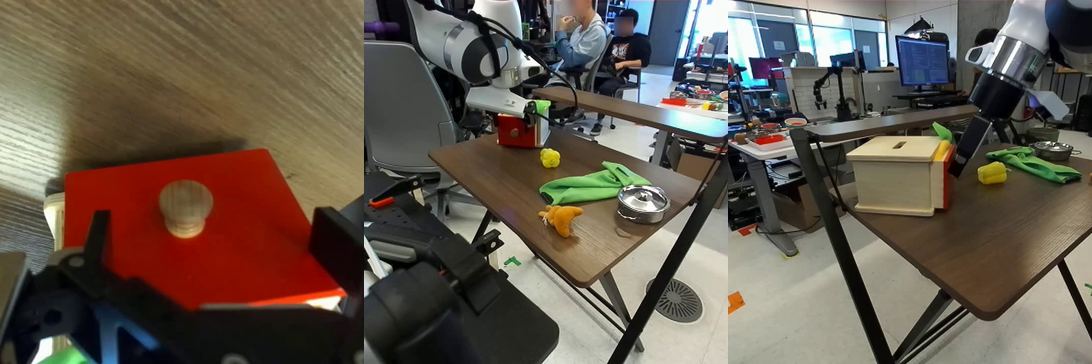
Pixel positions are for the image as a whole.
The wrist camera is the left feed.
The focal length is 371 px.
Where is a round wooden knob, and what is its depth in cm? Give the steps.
Position in the image: (185, 207)
Endpoints: (186, 179), (186, 238)
Span in pixels = 238 − 179 = 59 px
True span ≈ 2.7 cm
Distance from the camera = focal length × true span / span in pixels = 371 × 2.7 / 59 = 17.0 cm
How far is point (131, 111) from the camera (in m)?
0.203
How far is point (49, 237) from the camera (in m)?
0.275
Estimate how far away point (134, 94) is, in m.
0.195
